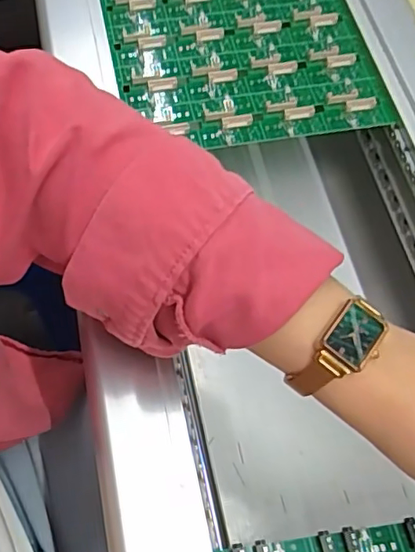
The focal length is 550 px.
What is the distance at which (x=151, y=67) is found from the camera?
0.41 meters

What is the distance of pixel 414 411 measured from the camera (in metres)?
0.23

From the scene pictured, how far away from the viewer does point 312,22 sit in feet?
1.45

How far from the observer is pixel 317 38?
43.6 centimetres

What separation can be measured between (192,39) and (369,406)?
12.09 inches

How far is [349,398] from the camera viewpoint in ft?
0.78

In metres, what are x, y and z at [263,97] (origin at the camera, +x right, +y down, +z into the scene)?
(0.036, -0.124, 0.403)

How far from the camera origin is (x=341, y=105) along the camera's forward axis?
0.41 m

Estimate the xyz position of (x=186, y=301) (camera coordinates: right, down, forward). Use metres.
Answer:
(-0.010, 0.011, 0.231)

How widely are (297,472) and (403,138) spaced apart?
0.24 m

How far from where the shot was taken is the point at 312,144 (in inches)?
20.79

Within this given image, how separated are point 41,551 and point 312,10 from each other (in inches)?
17.67

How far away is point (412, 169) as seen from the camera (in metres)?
0.40

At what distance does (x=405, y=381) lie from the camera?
0.772 ft

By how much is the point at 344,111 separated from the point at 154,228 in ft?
0.76

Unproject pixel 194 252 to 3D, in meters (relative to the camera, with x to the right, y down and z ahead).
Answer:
(-0.007, -0.009, 0.225)

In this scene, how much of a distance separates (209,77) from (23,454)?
0.32m
